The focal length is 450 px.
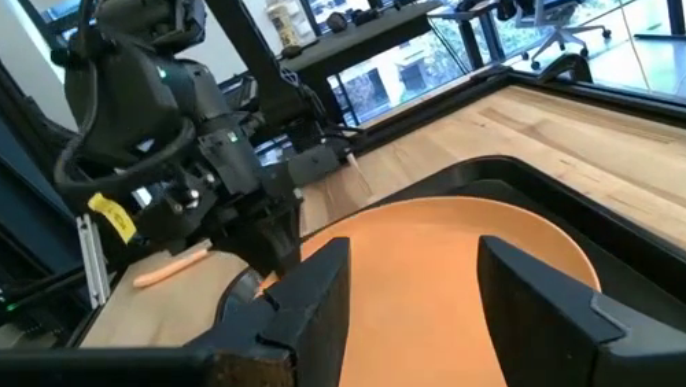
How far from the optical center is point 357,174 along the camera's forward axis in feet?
2.291

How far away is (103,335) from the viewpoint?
586mm

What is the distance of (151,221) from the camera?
32.1 centimetres

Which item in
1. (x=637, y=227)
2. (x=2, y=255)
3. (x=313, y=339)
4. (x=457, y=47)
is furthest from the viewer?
(x=457, y=47)

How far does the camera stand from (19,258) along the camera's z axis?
2.453 metres

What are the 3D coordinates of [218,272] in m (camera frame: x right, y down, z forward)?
(-0.162, 0.104, 0.604)

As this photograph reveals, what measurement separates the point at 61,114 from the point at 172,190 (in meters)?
3.507

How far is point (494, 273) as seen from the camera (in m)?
0.092

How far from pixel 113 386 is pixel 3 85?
0.764m

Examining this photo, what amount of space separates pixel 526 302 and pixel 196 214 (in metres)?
0.275

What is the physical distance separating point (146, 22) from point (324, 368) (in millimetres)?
331

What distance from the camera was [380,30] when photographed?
1.123m

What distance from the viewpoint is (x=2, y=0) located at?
302.0 centimetres

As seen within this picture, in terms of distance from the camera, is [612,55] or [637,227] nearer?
[637,227]

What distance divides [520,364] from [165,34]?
334 millimetres

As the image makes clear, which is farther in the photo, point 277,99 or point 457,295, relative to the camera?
point 277,99

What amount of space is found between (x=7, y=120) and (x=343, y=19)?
0.950 meters

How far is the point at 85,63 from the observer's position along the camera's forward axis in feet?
0.953

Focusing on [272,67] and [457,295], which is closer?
[457,295]

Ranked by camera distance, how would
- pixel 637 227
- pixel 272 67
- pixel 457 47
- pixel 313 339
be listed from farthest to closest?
1. pixel 457 47
2. pixel 272 67
3. pixel 637 227
4. pixel 313 339

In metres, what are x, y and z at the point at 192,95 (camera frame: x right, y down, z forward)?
(-0.108, -0.072, 0.330)

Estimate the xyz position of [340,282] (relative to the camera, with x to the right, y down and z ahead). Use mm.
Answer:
(0, 17, 88)

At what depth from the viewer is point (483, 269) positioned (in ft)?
0.328
